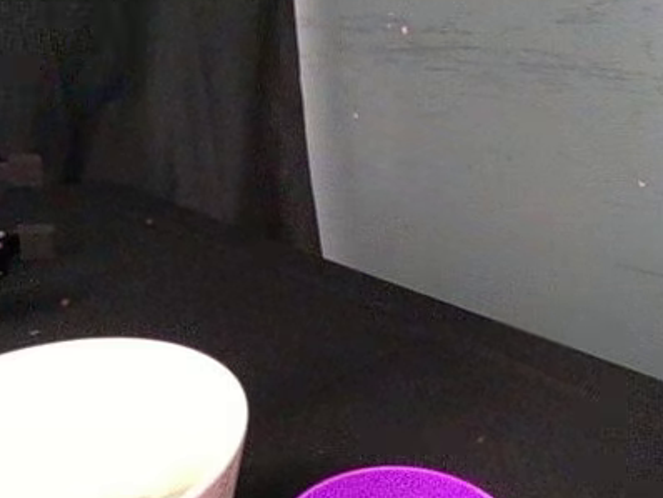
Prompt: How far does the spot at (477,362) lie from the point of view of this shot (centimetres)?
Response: around 40.9 cm

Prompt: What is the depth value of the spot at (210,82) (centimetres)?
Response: around 91.4 cm

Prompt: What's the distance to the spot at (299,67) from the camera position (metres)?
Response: around 0.869 m

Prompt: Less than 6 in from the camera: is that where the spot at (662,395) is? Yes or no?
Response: no

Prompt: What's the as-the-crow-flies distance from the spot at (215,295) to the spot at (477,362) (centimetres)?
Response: around 21.6 cm

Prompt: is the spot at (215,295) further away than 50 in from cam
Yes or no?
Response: no

